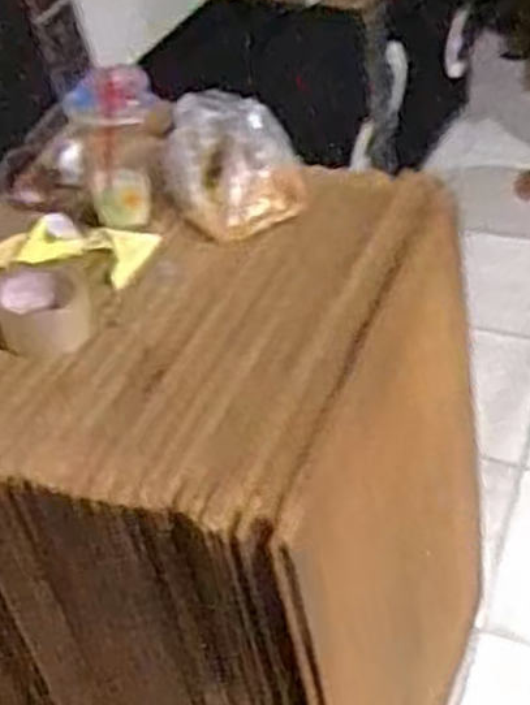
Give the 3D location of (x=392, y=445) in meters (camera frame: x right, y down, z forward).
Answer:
(0.149, 0.109, 1.165)

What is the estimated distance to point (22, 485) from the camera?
0.91 m

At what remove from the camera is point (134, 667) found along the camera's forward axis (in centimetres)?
111.7

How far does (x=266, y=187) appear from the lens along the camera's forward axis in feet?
3.88

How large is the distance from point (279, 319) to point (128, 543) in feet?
0.93

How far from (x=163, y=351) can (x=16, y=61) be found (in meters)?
0.44

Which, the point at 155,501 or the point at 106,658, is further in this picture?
the point at 106,658

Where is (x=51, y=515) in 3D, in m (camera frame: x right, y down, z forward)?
(-0.195, 0.150, 0.924)

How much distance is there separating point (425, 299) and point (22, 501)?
51.7cm

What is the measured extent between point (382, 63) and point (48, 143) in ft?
4.73

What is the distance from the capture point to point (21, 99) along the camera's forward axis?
1216mm

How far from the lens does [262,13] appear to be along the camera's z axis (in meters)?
2.40

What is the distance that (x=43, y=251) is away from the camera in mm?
1160

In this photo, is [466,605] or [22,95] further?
[466,605]

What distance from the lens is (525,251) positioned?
8.652 feet

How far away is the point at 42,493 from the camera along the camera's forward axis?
0.91m

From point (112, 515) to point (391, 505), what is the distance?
1.380 ft

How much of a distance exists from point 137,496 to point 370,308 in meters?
0.33

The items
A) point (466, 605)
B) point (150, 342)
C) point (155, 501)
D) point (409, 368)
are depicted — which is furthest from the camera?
point (466, 605)

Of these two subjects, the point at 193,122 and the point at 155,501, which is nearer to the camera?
the point at 155,501

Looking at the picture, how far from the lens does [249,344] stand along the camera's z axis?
102.7 centimetres

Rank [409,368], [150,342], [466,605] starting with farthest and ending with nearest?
[466,605] → [409,368] → [150,342]

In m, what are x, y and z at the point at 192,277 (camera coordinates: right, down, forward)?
(-0.080, -0.082, 1.133)
